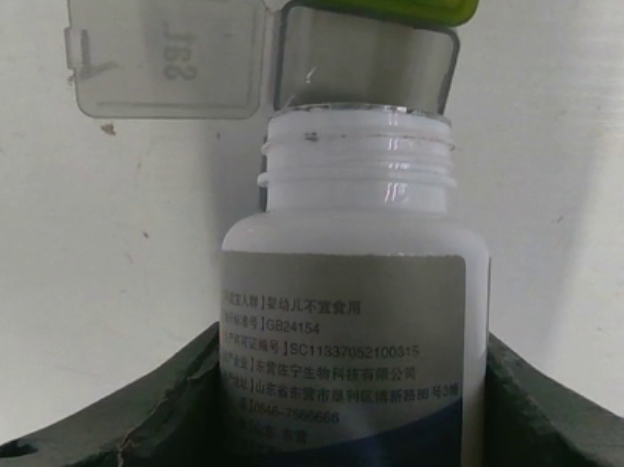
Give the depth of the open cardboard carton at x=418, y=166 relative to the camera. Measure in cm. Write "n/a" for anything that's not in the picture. n/a
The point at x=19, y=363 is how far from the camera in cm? Estimated at 24.0 cm.
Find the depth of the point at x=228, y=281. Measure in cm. 10.8 cm.
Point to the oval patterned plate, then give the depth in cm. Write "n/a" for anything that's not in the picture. n/a
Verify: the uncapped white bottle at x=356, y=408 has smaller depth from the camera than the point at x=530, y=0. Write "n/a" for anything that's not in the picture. yes
